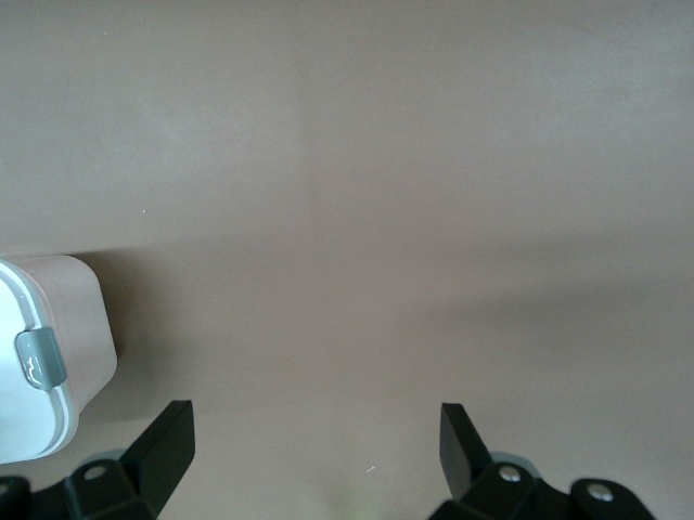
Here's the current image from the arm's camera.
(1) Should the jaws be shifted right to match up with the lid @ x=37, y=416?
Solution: Nope.
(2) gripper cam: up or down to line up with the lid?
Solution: Down.
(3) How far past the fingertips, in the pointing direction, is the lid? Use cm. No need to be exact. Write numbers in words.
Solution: Twenty-seven centimetres.
